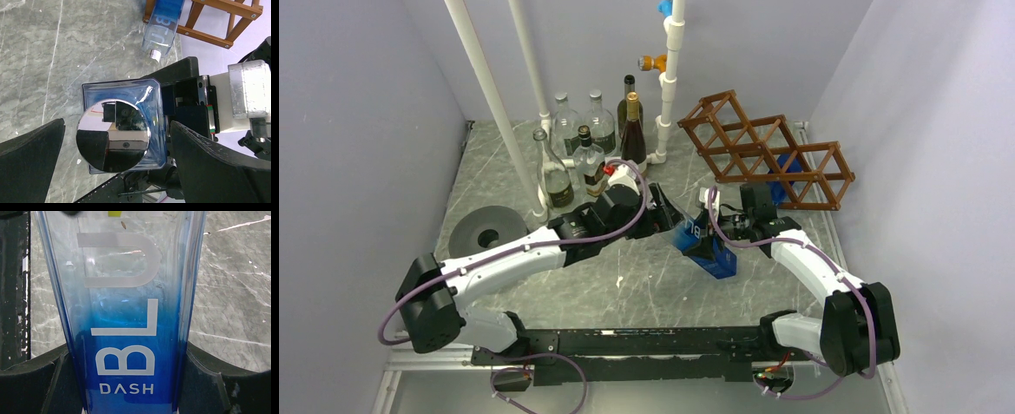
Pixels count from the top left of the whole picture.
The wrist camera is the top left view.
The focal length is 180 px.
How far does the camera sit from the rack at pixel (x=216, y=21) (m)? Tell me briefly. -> From the viewpoint of this photo, the rack at pixel (x=216, y=21) is 0.571 meters away.
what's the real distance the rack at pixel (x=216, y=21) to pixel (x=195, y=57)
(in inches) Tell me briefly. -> Measured point to point, the rack at pixel (x=216, y=21) and pixel (x=195, y=57) are 18.5 inches apart.
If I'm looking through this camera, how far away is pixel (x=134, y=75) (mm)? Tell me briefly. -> The camera sees pixel (x=134, y=75) at a depth of 452 millimeters.
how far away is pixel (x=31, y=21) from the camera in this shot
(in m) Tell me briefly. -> From the viewpoint of this photo, pixel (x=31, y=21) is 0.277 meters away.
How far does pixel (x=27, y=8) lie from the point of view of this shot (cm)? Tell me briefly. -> Pixel (x=27, y=8) appears at a camera distance of 27.3 centimeters.
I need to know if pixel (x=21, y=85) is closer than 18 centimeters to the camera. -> No
